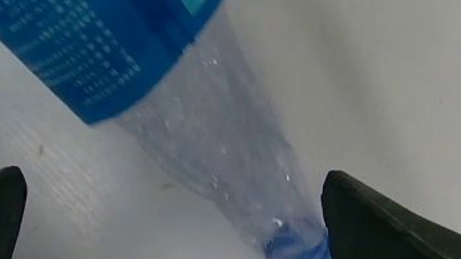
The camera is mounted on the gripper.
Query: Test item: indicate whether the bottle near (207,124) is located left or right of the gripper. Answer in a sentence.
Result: The bottle near (207,124) lies to the gripper's right.
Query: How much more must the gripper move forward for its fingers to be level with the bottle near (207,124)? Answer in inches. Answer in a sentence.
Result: Looking down the gripper's axis, the fingertips are behind the bottle near (207,124) by 2.4 inches.
